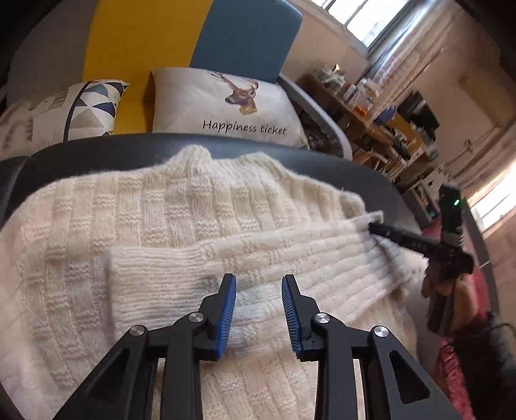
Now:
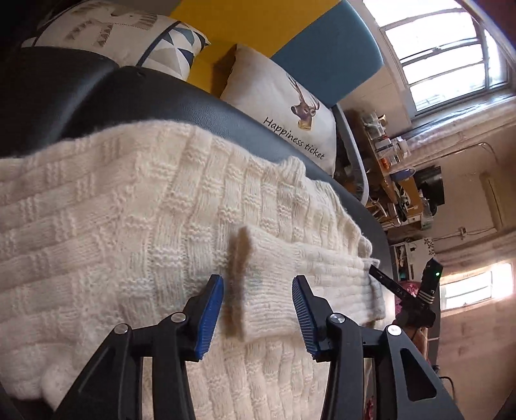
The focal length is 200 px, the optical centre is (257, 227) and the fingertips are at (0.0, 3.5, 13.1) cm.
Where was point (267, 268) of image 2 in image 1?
[142, 288]
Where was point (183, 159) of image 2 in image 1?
[54, 214]
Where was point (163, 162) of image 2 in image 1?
[40, 224]
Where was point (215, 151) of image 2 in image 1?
[78, 191]
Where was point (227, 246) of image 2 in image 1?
[104, 276]
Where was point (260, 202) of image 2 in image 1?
[140, 215]
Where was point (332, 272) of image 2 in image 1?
[285, 258]
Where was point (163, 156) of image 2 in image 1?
[39, 220]
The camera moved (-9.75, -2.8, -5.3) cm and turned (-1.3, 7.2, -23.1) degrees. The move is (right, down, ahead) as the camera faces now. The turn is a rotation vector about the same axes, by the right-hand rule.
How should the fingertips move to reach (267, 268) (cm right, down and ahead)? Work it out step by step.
In image 1: (142, 288)
Lens distortion: too large to triangulate
Depth: about 15.2 cm
Right of the camera = (x - centre x) * depth / focal length = (267 - 257) * 15.2 / 200 = 0.8 cm
Down from the camera = (y - centre y) * depth / focal length = (268 - 227) * 15.2 / 200 = 3.1 cm
Offset = (right, down, depth) - fingertips = (0.8, 3.1, 15.2) - (0.0, 3.5, 13.1) = (0.8, -0.4, 2.1) cm
Between the fingers? no
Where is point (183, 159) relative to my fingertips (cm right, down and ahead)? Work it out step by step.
In image 1: (54, 214)
Lens distortion: too large to triangulate
Depth: about 12.3 cm
Right of the camera: about -5.0 cm
Down from the camera: about -4.5 cm
Offset = (right, down, depth) - fingertips = (-5.0, -4.5, 12.3) - (0.0, 3.5, 13.1) = (-5.0, -8.0, -0.8) cm
Between the fingers? no
